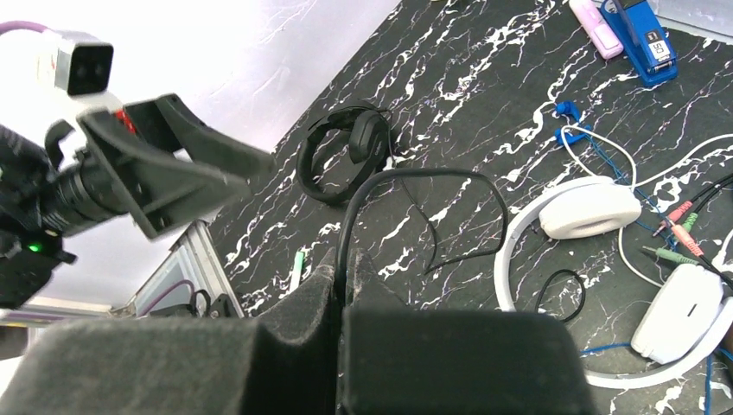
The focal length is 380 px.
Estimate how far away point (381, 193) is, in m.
0.585
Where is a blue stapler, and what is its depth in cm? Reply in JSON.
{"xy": [629, 16], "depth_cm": 43.5}
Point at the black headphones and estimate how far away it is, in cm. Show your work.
Position in the image: (357, 118)
Edge pixels: (305, 193), (376, 108)
Apparent size = √((376 − 305)² + (193 − 108)²) = 111 px
Real size ≈ 17.8 cm
Distance = focal length × real size / apparent size = 380 × 17.8 / 111 = 60.9 cm
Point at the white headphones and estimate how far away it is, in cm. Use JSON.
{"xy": [589, 207], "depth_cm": 36.3}
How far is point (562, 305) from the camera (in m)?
0.407
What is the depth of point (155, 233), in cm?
28.4
